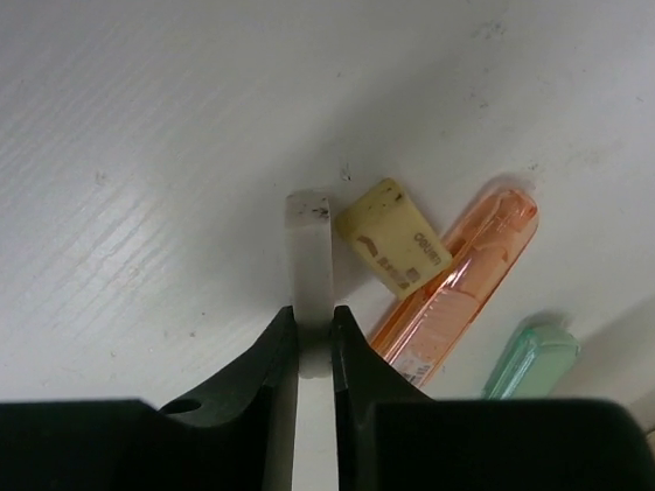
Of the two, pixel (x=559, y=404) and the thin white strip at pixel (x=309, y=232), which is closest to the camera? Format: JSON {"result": "pixel (x=559, y=404)"}
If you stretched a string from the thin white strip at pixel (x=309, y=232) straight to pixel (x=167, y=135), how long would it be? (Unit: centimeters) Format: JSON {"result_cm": 4.3}
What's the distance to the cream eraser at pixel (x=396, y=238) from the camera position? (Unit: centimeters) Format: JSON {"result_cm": 13.6}
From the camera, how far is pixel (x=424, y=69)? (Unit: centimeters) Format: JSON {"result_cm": 12.4}
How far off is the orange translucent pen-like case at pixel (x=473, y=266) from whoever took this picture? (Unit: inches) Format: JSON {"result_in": 5.8}
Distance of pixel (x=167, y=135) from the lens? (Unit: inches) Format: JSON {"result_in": 4.6}
